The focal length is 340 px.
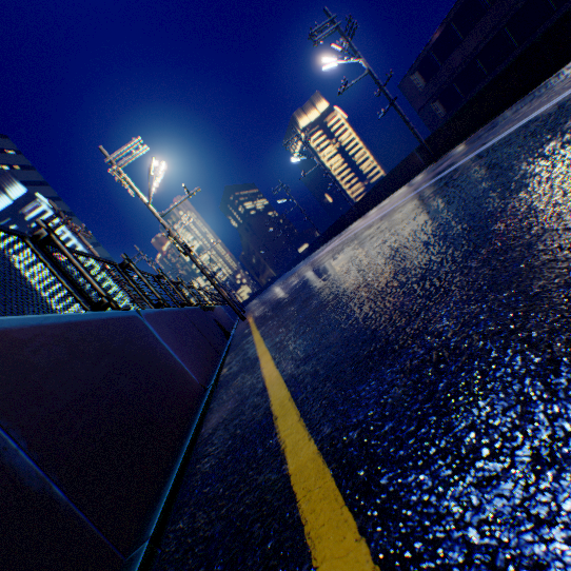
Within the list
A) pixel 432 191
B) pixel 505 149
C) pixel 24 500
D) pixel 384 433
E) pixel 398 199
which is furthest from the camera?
pixel 398 199

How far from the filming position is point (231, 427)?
88.0 inches

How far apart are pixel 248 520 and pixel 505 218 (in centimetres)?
207

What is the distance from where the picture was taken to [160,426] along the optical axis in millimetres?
2497

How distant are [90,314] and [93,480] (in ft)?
5.51

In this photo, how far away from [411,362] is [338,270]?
4743 millimetres

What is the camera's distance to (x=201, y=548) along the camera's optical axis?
118cm

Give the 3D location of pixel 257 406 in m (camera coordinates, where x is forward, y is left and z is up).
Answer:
(2.23, 0.18, -0.81)

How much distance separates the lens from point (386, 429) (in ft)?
3.37

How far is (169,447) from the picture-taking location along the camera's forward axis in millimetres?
2371

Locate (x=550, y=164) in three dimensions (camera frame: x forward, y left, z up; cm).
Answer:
(230, -183, 83)

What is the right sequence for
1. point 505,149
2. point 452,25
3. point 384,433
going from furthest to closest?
point 452,25, point 505,149, point 384,433

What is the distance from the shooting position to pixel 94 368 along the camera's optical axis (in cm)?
231

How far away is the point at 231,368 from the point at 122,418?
2.65 metres

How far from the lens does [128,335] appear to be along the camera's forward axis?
3.29 meters

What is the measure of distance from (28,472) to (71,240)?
9108cm

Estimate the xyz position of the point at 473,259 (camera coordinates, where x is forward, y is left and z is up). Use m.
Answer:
(1.77, -1.00, 0.13)

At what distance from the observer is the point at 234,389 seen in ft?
10.8

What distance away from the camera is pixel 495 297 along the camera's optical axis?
4.12 feet

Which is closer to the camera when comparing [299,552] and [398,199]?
[299,552]

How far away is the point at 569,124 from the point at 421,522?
12.3 ft

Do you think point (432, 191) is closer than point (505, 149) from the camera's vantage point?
No

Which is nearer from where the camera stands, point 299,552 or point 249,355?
point 299,552
